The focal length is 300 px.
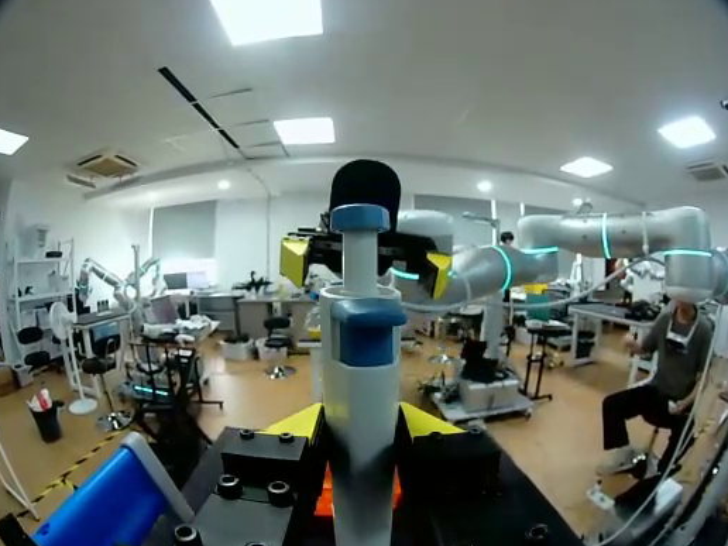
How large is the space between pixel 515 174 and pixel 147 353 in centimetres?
466.1

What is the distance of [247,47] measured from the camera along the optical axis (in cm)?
143.0

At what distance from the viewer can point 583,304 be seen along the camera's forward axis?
3428 mm

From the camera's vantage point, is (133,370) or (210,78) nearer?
(210,78)

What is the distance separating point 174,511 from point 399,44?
7.338 ft

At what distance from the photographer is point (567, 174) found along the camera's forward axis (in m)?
3.707

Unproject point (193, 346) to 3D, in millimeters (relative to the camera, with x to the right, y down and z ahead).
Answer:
(-1027, 429, 1563)

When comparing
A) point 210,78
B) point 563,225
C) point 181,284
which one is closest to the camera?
point 563,225

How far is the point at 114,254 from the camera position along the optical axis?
408.5 centimetres

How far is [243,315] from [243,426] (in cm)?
217.6

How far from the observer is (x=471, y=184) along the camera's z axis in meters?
4.448

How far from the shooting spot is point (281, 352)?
11.030 ft

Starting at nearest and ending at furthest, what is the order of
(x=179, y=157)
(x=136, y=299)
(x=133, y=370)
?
1. (x=133, y=370)
2. (x=136, y=299)
3. (x=179, y=157)

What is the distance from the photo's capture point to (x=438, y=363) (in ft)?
11.644

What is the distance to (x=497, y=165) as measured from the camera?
3760 mm

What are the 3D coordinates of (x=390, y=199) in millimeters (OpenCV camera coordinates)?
(25, -70, 281)

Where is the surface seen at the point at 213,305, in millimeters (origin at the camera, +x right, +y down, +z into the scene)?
(-2721, 556, 4934)

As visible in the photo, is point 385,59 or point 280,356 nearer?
point 385,59

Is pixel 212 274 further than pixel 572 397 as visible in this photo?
Yes

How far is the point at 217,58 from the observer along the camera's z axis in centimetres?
147.0

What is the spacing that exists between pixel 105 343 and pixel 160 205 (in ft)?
14.728

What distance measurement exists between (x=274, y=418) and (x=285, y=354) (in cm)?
136.3

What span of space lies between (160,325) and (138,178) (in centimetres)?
311.4
